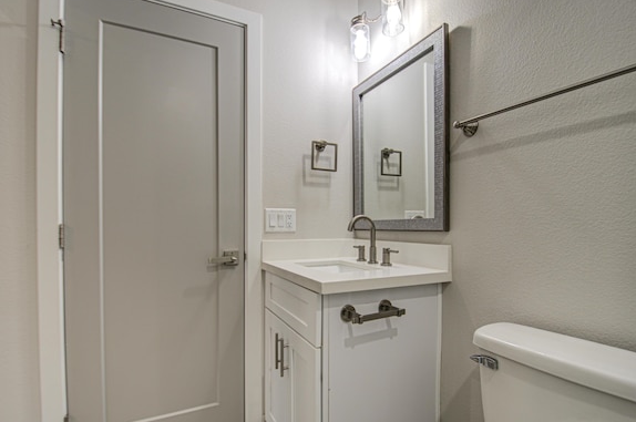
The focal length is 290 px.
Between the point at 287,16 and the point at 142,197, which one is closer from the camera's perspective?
the point at 142,197

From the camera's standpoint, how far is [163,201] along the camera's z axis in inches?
51.4

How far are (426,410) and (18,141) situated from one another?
190cm

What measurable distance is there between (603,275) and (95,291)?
1.72 metres

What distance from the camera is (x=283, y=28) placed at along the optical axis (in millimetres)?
1571

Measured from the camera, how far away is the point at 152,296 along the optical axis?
1282 millimetres

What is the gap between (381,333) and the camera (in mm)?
1021

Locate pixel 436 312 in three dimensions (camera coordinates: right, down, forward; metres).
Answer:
(0.47, 0.41, 1.15)

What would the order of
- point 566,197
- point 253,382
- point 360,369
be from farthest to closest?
point 253,382 > point 360,369 > point 566,197

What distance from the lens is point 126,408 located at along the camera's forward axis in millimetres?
1233

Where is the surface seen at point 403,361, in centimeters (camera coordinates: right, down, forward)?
(32, 56, 107)

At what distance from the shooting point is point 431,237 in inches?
48.8

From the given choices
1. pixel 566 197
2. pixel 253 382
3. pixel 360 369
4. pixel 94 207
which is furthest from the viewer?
pixel 253 382

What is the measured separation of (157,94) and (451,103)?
126 centimetres

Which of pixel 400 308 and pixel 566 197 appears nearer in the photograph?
pixel 566 197

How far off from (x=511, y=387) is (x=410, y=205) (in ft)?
2.55

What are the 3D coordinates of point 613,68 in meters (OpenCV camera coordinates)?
(0.74, -0.36, 0.73)

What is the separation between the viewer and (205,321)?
1.36 meters

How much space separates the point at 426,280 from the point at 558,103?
2.24ft

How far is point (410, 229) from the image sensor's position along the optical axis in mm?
1331

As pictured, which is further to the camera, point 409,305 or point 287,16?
point 287,16

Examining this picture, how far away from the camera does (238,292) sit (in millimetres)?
1430

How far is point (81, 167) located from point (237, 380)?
118cm
